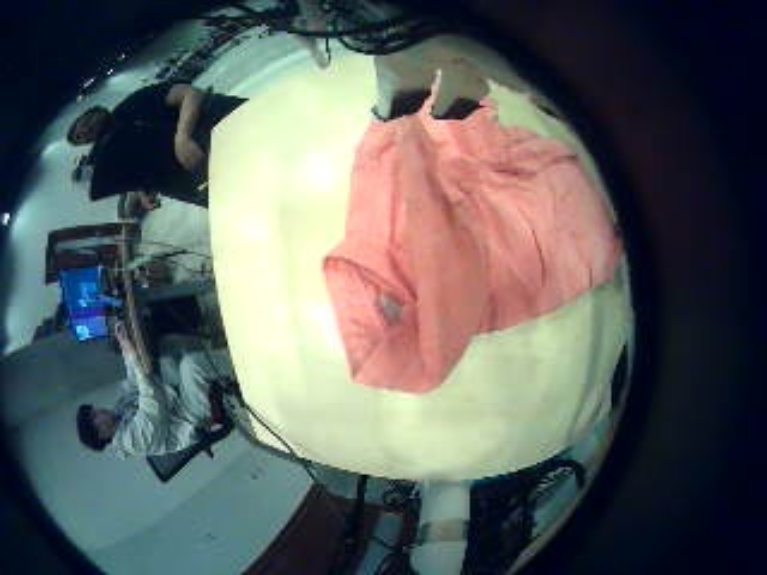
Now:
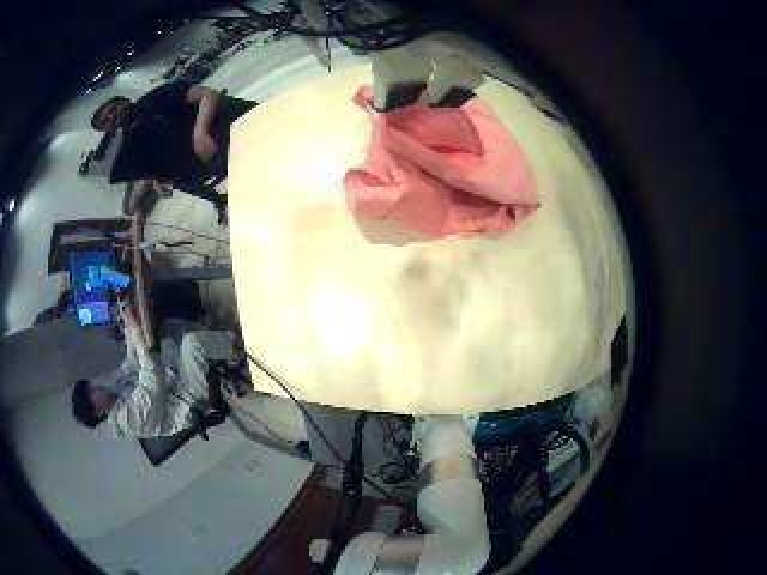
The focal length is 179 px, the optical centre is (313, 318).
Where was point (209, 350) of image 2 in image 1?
[209, 371]
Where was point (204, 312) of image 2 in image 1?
[204, 321]
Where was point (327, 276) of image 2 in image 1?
[332, 355]
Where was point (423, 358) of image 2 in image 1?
[433, 442]
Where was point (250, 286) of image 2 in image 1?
[242, 344]
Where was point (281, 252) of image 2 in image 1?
[274, 315]
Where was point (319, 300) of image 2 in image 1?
[323, 378]
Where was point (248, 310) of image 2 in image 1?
[242, 368]
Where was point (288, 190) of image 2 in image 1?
[279, 232]
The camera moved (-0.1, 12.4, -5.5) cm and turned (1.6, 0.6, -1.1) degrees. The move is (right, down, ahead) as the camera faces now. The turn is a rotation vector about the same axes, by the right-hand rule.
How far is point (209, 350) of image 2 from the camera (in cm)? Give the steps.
In image 1: (209, 371)
Lens distortion: too large to triangulate
Estimated depth ≈ 95.1 cm
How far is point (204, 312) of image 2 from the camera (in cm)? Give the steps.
In image 1: (204, 321)
Lens distortion: too large to triangulate
Estimated depth ≈ 173.4 cm
